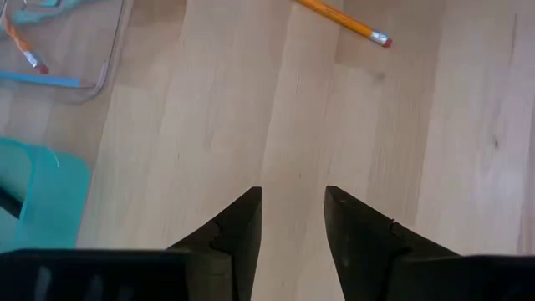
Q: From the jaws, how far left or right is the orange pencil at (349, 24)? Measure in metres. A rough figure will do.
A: Maybe 0.06m to the right.
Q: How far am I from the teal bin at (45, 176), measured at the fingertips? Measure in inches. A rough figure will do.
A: I estimate 7in.
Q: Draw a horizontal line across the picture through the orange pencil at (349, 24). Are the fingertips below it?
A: Yes.
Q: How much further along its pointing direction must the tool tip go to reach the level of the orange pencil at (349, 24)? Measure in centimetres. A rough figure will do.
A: 17cm forward.
